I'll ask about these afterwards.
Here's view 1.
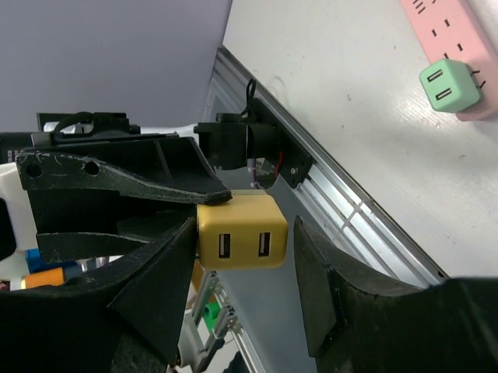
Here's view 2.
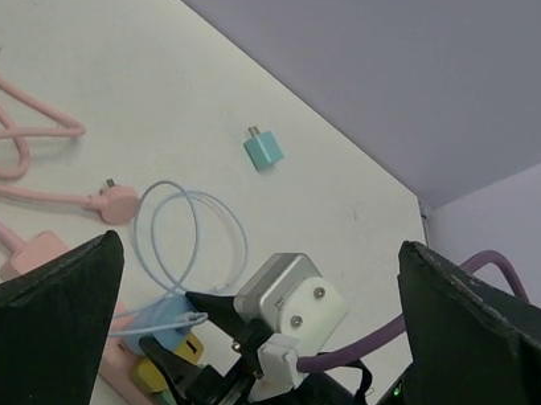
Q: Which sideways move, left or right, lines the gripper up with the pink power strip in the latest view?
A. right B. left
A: B. left
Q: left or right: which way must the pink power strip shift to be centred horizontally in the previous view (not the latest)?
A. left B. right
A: A. left
